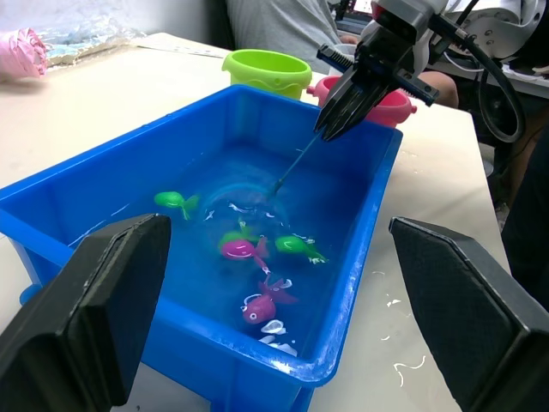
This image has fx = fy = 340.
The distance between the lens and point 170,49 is 81.1cm.
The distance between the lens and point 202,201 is 31.1cm.
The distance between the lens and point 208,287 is 22.7cm.
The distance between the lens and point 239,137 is 40.4cm.
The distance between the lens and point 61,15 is 67.6cm.
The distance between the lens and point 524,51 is 32.5cm.
